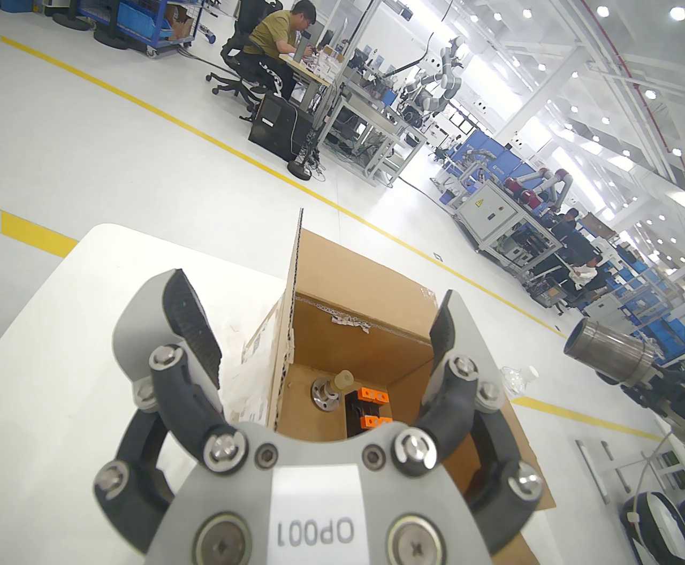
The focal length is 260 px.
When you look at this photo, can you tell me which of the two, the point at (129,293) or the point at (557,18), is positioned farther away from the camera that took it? The point at (557,18)
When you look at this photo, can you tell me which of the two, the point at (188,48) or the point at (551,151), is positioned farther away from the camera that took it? The point at (551,151)
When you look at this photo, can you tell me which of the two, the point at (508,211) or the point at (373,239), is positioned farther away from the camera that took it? The point at (508,211)
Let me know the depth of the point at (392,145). 11.6 feet
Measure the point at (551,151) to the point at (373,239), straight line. 22.1 feet
